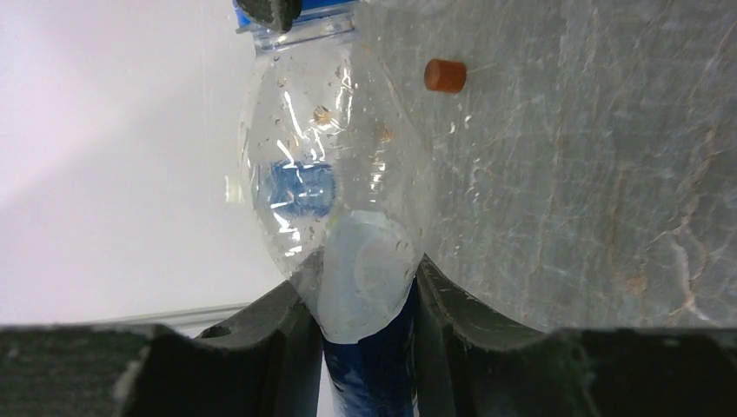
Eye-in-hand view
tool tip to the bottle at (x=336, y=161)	6.9 cm.
